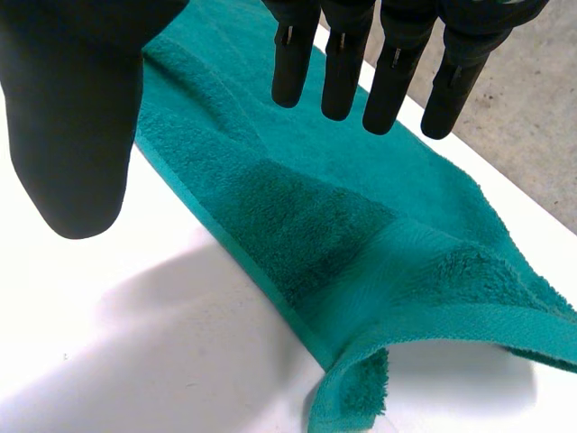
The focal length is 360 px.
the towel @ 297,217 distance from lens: 21.3 centimeters
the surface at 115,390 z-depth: 12.9 centimeters
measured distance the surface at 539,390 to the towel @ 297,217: 20.8 centimeters
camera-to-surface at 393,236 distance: 21.4 centimeters
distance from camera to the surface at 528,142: 55.5 centimeters
